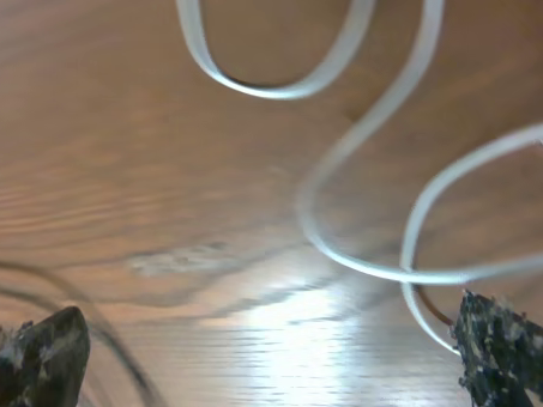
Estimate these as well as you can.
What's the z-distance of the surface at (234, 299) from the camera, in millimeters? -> 237 mm
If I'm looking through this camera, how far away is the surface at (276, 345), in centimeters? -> 23.5 cm
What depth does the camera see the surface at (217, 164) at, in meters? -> 0.218 m
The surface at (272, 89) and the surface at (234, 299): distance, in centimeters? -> 12.6 cm
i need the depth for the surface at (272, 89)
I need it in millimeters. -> 196 mm
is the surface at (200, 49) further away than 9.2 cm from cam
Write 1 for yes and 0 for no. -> 1
